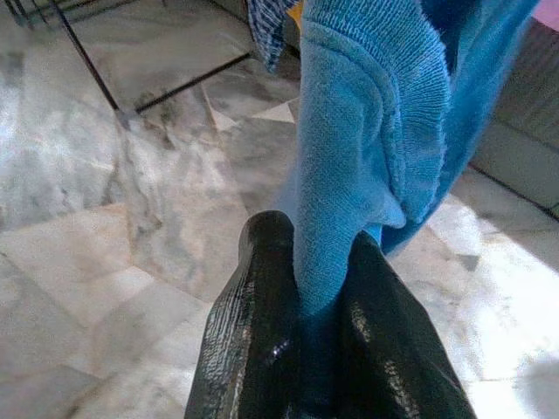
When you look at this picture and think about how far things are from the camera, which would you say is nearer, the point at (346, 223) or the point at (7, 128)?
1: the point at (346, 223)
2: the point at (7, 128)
1
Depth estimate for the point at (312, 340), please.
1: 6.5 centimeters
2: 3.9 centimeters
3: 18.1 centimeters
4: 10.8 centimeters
1
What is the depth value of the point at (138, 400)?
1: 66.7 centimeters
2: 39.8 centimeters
1
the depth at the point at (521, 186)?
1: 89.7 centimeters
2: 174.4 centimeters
1
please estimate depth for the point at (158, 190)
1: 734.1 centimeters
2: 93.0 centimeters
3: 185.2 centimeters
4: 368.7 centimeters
2
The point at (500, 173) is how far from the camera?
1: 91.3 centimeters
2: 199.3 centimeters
1
